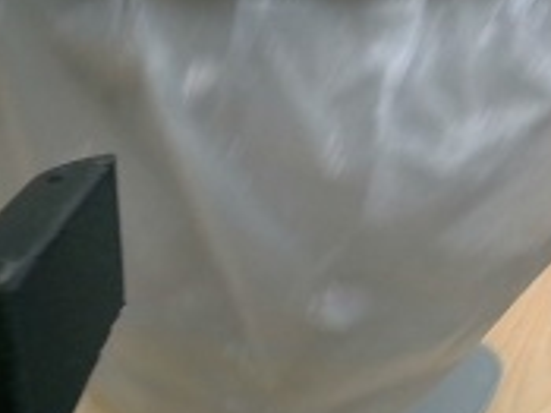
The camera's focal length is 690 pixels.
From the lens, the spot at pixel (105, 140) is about 5.7 inches away.
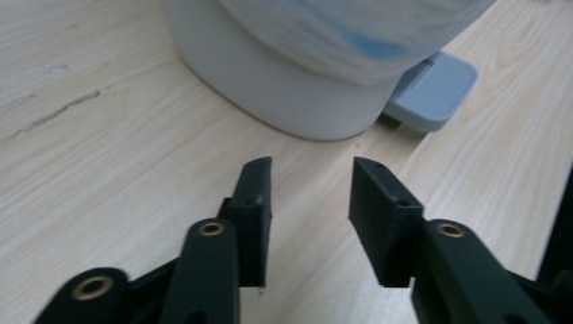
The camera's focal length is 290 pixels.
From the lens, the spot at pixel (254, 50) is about 5.6 inches away.
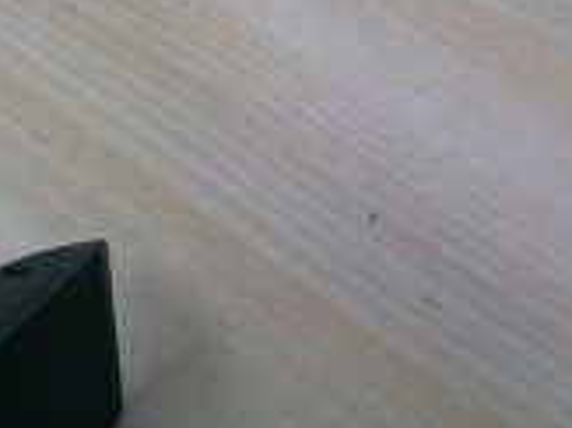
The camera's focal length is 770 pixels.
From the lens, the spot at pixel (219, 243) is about 4.5 inches away.
